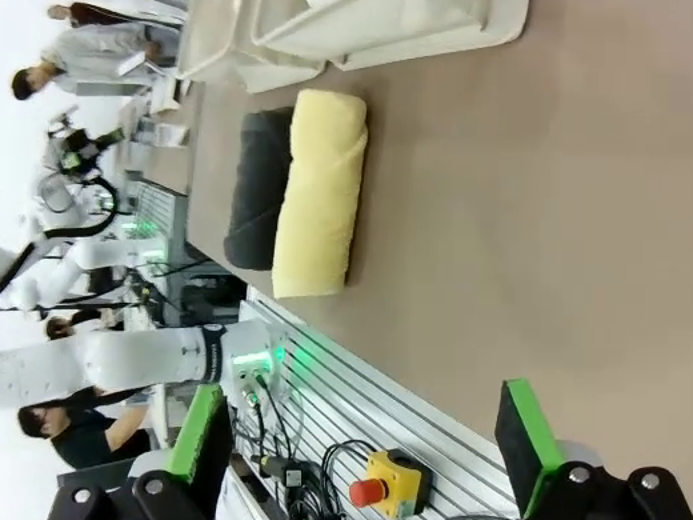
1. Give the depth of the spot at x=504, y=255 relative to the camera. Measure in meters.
Approximately 0.355 meters.
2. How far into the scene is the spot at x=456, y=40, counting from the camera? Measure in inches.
Approximately 14.7 inches.
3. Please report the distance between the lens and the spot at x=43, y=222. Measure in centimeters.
Approximately 90.4 centimeters.
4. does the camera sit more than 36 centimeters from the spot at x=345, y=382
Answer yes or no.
Yes.
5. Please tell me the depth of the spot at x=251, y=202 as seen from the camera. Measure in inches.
Approximately 24.2 inches.
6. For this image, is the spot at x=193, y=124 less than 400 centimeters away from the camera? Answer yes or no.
Yes.
